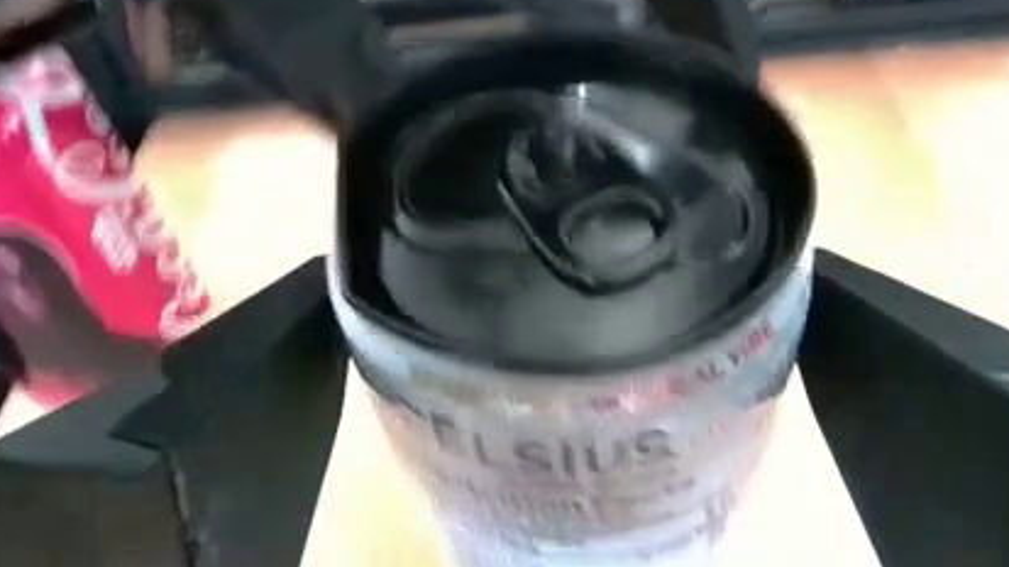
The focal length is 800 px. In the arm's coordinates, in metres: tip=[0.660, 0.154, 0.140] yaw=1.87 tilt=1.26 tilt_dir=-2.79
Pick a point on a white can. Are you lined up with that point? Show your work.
White can: pixel (565, 338)
Where the gripper would land if lowered straight down: (568, 303)
Offset right in the image ≈ 0.000 m
Offset up in the image ≈ -0.019 m
Image right, in the arm's axes = (cos(yaw), sin(yaw)) = (cos(1.87), sin(1.87)) = (-0.295, 0.956)
Image up, in the arm's axes = (-sin(yaw), cos(yaw)) = (-0.956, -0.295)
Move = offset right · image right + offset up · image up = 0.000 · (-0.295, 0.956) + (-0.019) · (-0.956, -0.295) = (0.018, 0.006) m
Goal = tip + move = (0.660, 0.154) + (0.018, 0.006) = (0.678, 0.160) m
Length of the move = √(0.018² + 0.006²) = 0.019 m
Lined up (within 0.02 m)? 0.019 < 0.02, so yes
